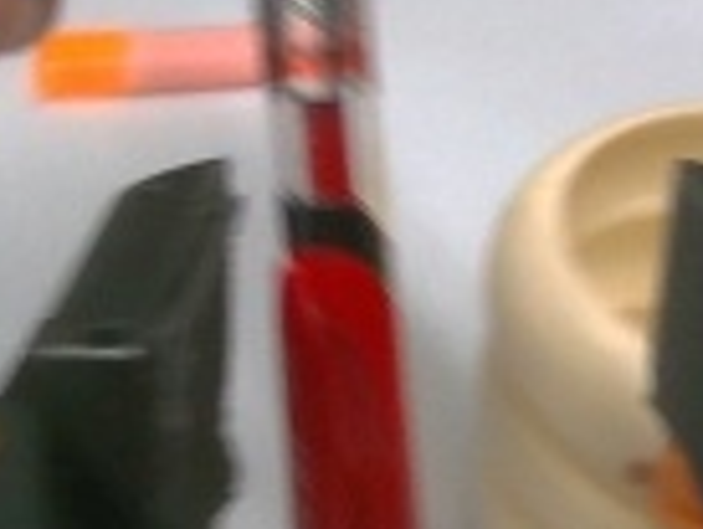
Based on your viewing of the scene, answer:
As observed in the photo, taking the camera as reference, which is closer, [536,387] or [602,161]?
[536,387]

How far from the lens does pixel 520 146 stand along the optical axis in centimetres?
39.2

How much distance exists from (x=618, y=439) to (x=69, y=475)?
0.443ft

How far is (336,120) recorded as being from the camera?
0.113 meters

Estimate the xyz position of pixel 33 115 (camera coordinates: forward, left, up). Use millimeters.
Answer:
(414, 119, 56)

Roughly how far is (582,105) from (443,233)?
3.43 inches

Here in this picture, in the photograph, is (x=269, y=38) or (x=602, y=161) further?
(x=602, y=161)

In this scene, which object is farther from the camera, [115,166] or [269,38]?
[115,166]

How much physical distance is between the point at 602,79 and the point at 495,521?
0.708 ft

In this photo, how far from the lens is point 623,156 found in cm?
24.3

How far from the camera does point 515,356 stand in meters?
0.213

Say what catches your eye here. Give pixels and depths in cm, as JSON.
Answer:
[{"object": "red pen", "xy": [346, 423], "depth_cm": 11.4}]

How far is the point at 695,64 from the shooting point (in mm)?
424

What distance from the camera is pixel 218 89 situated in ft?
1.380

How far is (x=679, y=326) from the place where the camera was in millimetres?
104

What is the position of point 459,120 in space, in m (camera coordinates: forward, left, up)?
(0.403, -0.039, 0.052)

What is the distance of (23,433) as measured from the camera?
0.224 feet

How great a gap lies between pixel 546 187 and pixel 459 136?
0.569 feet
